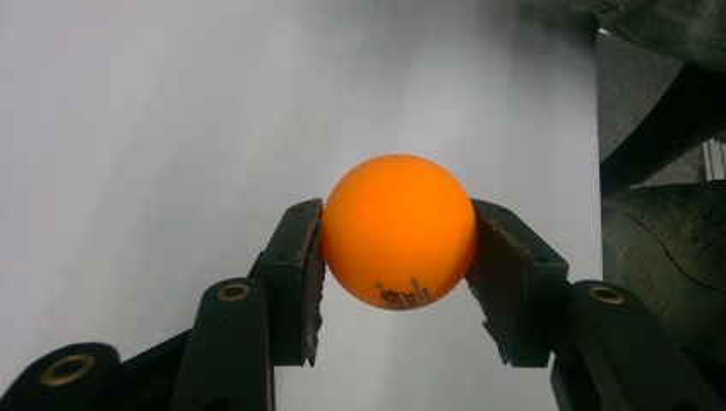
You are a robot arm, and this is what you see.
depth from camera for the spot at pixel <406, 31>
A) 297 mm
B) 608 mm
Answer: A) 297 mm
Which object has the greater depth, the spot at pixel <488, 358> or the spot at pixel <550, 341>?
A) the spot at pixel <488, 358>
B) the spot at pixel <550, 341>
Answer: A) the spot at pixel <488, 358>
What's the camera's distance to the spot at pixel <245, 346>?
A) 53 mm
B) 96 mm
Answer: A) 53 mm
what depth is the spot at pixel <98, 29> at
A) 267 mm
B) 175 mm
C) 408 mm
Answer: A) 267 mm
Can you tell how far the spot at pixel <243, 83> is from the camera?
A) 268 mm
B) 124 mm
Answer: A) 268 mm
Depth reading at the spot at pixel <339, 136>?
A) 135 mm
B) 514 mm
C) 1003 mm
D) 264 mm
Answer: D) 264 mm
